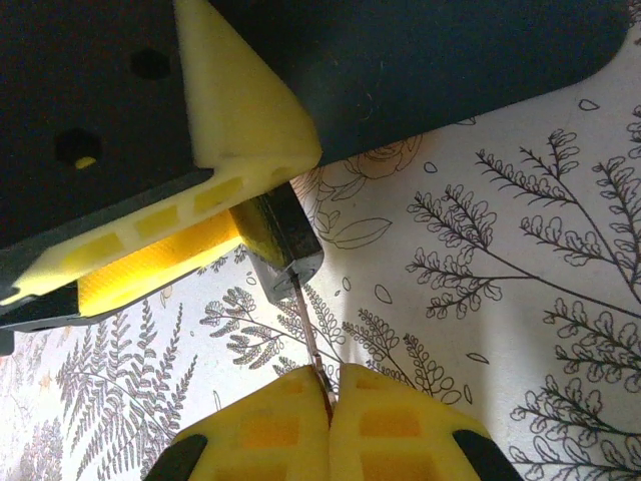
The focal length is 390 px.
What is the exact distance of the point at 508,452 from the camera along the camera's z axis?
77 mm

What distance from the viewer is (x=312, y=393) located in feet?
0.254

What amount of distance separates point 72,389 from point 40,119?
23.1 cm

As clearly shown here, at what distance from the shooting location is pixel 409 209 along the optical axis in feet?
0.355

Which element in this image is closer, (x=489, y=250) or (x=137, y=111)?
(x=137, y=111)

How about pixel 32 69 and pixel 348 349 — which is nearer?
pixel 32 69

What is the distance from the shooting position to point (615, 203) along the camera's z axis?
0.251 feet

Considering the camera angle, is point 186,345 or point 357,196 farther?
point 186,345

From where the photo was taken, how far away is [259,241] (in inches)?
3.61

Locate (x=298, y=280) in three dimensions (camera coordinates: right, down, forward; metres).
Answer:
(-0.006, 0.009, 0.093)

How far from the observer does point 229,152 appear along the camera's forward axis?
0.204 feet

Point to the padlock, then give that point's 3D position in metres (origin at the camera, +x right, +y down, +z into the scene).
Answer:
[287,244], at (-0.007, 0.001, 0.082)

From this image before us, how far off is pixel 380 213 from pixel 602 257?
0.056 m

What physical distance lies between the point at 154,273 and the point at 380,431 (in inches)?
2.45

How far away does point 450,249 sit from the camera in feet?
0.318

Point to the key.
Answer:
[308,336]

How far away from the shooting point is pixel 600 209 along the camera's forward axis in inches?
3.07

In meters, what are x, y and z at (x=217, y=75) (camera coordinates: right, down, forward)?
(-0.017, -0.027, 0.064)

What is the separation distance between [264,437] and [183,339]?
103 millimetres
